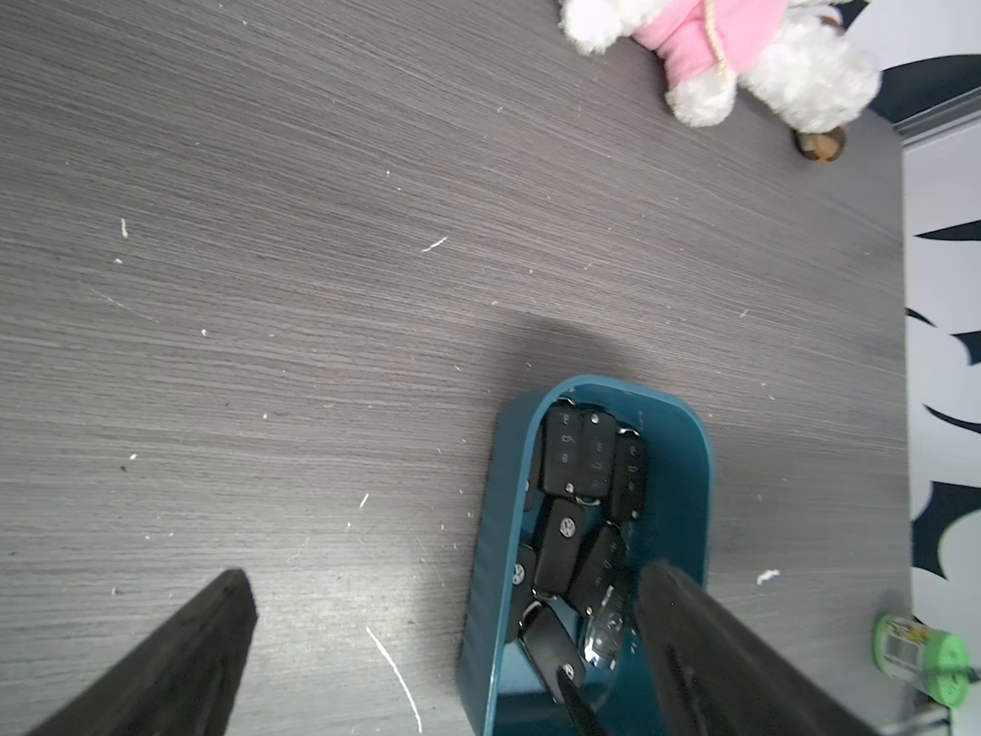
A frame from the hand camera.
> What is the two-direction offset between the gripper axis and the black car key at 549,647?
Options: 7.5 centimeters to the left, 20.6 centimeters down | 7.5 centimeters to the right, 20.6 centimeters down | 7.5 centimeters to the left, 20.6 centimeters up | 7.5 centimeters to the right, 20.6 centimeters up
7.5 centimeters to the right, 20.6 centimeters down
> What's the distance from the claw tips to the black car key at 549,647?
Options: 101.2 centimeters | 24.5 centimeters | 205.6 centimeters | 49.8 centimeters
24.5 centimeters
